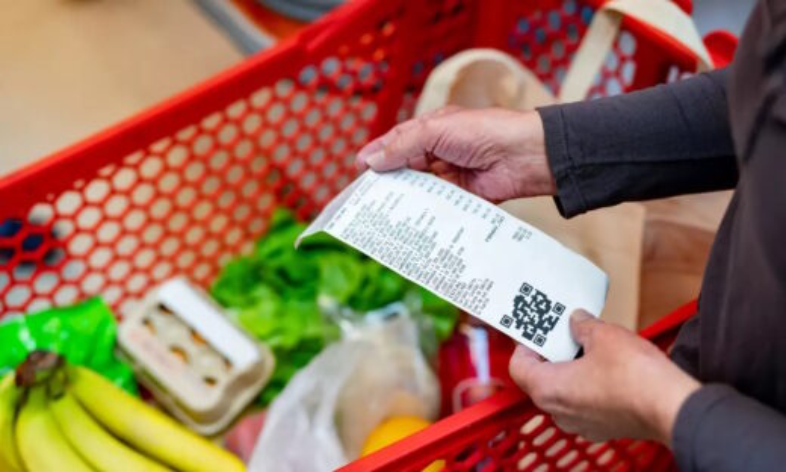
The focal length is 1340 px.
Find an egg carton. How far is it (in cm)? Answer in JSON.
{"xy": [194, 356], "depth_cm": 114.5}
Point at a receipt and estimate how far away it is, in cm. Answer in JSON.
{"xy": [469, 254], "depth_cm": 88.6}
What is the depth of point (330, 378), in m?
1.10
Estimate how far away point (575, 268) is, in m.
0.91
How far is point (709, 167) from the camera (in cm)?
92.4
